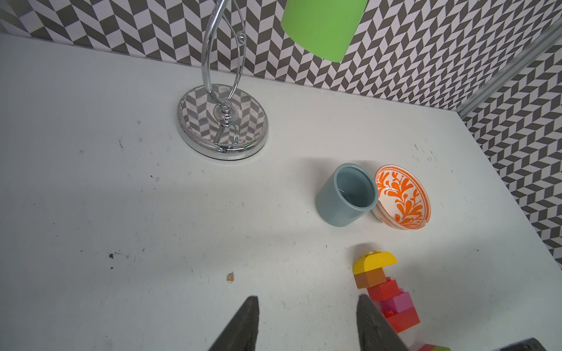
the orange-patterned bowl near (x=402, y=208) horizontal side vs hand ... right
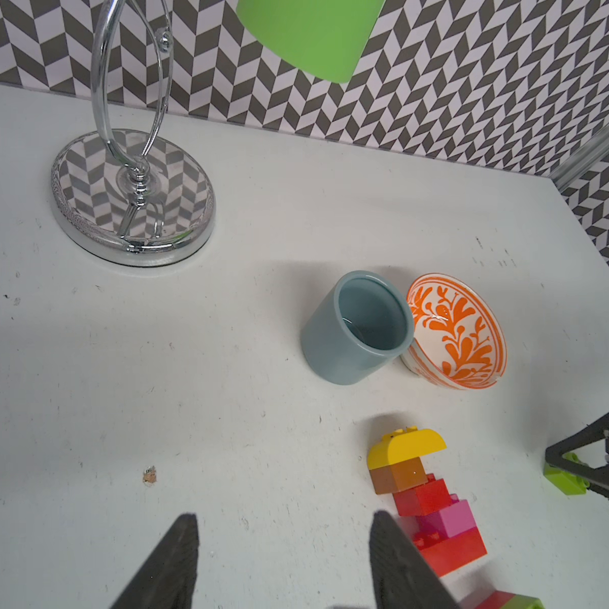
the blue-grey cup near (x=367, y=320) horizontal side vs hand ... right
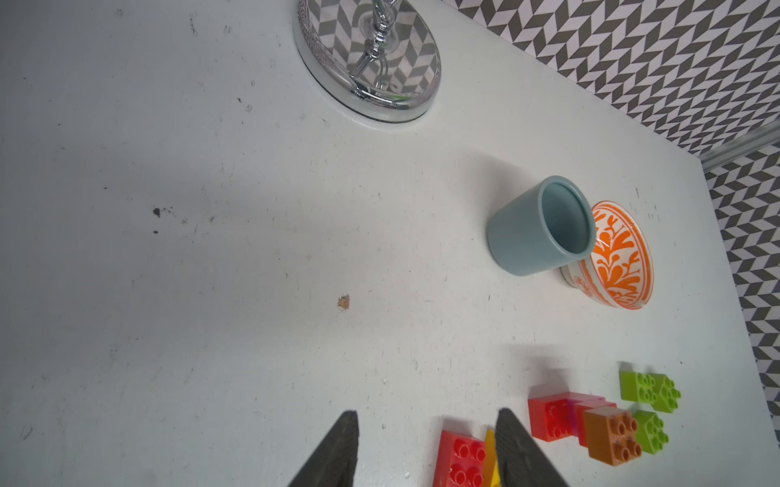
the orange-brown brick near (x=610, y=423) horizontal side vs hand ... right
